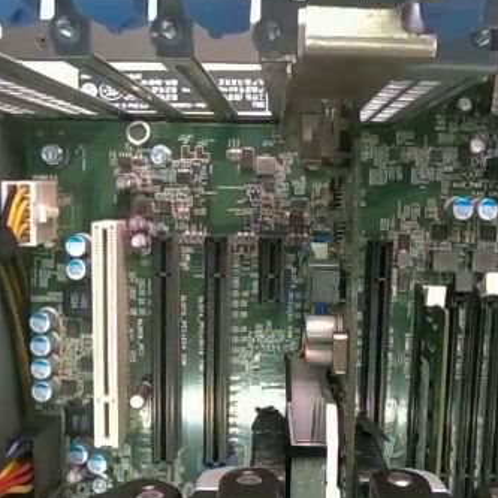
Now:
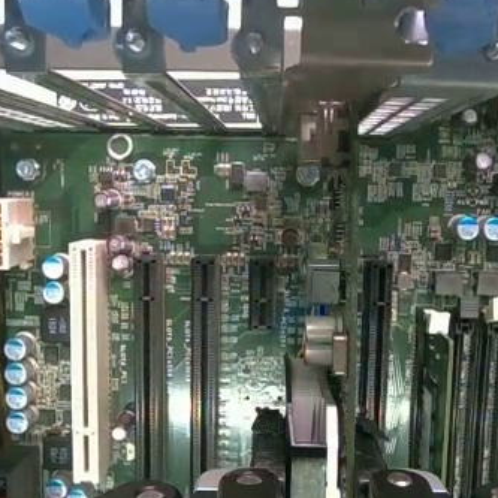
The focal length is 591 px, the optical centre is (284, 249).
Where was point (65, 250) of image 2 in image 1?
[87, 229]
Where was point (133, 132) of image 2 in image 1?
[151, 119]
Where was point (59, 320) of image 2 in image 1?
[80, 296]
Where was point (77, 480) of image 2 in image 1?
[98, 445]
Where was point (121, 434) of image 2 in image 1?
[139, 402]
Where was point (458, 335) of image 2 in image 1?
[454, 308]
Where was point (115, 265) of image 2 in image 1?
[134, 243]
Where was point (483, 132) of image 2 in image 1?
[477, 119]
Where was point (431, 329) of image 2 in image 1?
[429, 302]
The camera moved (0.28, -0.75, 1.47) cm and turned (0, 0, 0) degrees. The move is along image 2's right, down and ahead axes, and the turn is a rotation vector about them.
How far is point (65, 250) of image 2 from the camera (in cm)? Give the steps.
In image 1: (87, 229)
Lens distortion: small
Without the rotation = (87, 229) rotated by (0, 0, 0) degrees = (87, 229)
Disparity in x = 87 - 65 = 22 px
Pixels from centre = 87 - 284 = -197 px
Depth = (focal length · move right - pixels from centre · move ahead) / disparity = (591 · 0.28 - (-197) · 1.47) / 22 = (165.48 - (-289.59)) / 22 = 455.07 / 22 = 20.7 cm
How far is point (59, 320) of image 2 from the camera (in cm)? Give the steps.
In image 1: (80, 296)
Lens distortion: small
Without the rotation = (80, 296) rotated by (0, 0, 0) degrees = (80, 296)
Disparity in y = 296 - 320 = -24 px
Pixels from centre = 296 - 249 = 47 px
Depth = (focal length · move down - pixels from centre · move ahead) / disparity = (591 · (-0.75) - 47 · 1.47) / (-24) = (-443.25 - 69.09) / (-24) = -512.34 / (-24) = 21.3 cm
